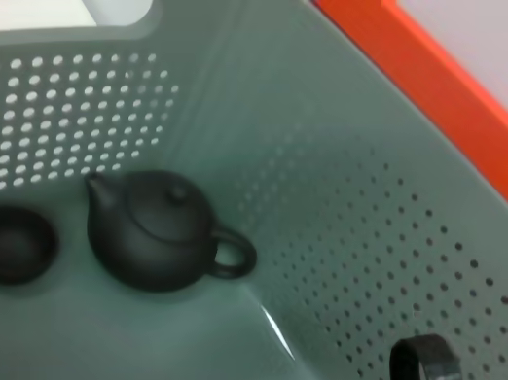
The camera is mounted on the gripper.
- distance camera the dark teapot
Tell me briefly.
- Somewhere near 32.8 cm.
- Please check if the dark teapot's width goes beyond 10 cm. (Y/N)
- N.
